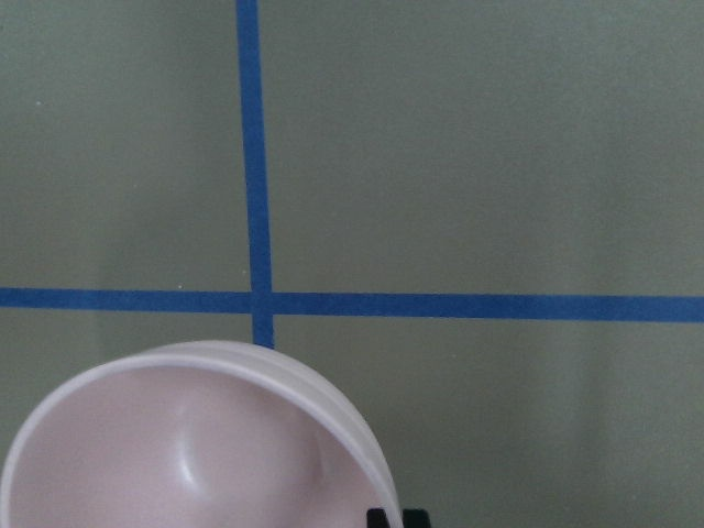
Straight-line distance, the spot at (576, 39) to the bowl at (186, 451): 224 mm.
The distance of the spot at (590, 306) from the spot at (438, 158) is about 84 mm.
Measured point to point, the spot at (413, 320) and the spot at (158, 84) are 157 mm apart.
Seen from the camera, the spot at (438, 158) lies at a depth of 209 mm.
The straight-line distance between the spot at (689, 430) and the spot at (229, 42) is 248 mm.
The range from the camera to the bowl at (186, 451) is 205 mm.
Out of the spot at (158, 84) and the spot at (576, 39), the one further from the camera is the spot at (158, 84).
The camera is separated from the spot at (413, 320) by 215 mm.
